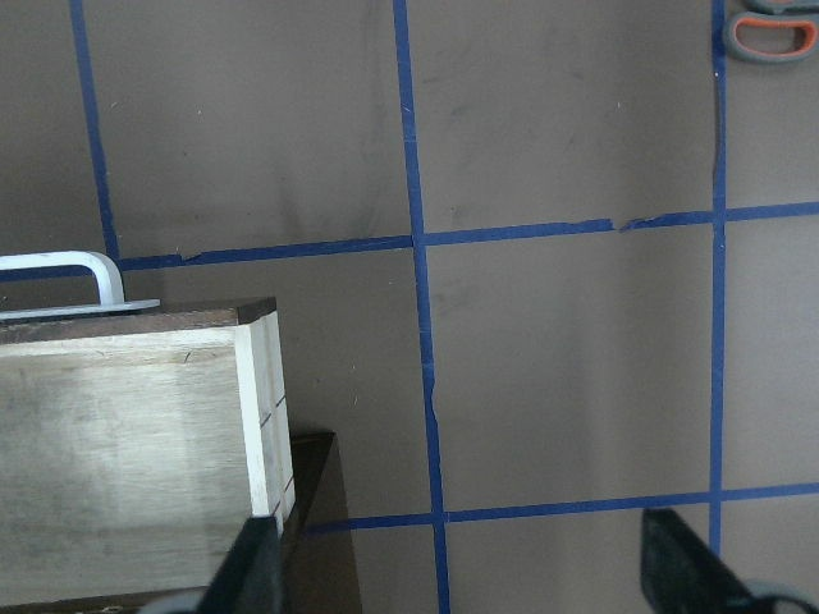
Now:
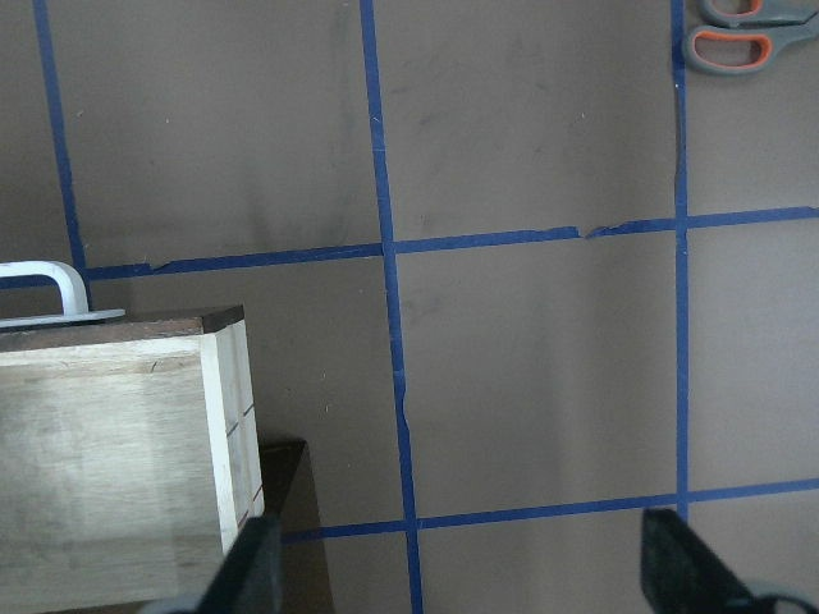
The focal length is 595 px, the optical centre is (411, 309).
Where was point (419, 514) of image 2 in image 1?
[446, 508]
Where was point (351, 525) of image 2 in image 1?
[378, 517]
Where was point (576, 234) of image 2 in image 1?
[610, 227]
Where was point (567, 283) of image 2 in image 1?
[600, 276]
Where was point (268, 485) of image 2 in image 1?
[299, 476]
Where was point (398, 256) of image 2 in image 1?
[428, 248]
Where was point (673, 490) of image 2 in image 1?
[706, 489]
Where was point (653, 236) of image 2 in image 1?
[689, 228]
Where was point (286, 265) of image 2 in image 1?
[316, 257]
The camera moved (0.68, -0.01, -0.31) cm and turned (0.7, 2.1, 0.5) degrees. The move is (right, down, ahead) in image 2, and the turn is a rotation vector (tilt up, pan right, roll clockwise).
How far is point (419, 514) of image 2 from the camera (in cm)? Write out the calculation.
In image 1: (446, 508)
Lens distortion: small
Corrected for the turn = (446, 508) rotated by (-0.7, -2.1, -0.5) degrees = (426, 516)
Shift in x = 426 - 419 = 7 px, too small to triangulate
Estimated depth ≈ 51.4 cm
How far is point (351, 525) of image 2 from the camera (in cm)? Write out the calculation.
In image 1: (378, 517)
Lens distortion: small
Corrected for the turn = (378, 517) rotated by (-0.7, -2.1, -0.5) degrees = (358, 526)
Shift in x = 358 - 351 = 7 px, too small to triangulate
Estimated depth ≈ 51.3 cm
